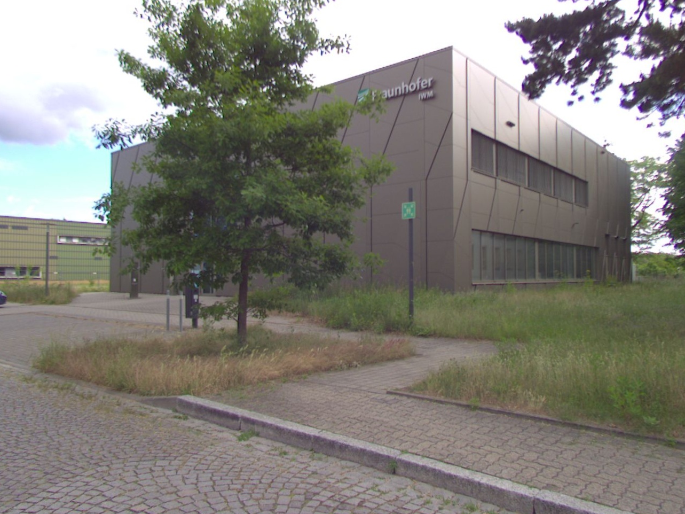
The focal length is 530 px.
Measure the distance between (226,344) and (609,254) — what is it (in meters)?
35.0

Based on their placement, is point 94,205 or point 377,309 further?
point 377,309

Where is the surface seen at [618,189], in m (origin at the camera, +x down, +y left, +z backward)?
(-4.94, -20.68, -40.61)

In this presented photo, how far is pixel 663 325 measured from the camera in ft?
41.6

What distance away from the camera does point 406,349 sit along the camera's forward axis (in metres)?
9.79

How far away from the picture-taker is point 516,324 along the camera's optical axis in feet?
45.9

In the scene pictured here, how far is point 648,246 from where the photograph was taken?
265ft

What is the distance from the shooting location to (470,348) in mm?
11086

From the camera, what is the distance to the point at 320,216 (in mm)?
8433

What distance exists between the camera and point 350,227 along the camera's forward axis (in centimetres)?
869

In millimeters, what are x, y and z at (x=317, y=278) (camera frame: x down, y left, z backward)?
(376, 446, -9636)

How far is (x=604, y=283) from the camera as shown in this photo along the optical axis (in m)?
34.6

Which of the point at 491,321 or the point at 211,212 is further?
the point at 491,321

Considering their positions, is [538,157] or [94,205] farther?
[538,157]

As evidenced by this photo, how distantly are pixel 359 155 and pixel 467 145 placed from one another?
43.7ft

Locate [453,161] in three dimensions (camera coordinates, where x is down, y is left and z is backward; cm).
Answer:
(-360, -427, -2077)

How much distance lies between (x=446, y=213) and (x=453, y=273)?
88.8 inches

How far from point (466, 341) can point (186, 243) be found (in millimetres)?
6592

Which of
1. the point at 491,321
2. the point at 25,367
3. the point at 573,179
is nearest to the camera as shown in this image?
the point at 25,367

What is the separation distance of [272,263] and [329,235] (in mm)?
1131

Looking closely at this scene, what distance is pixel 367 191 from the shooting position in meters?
9.98

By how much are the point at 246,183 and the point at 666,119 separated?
7664mm

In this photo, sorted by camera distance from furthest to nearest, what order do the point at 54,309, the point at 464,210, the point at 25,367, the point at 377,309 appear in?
the point at 54,309, the point at 464,210, the point at 377,309, the point at 25,367
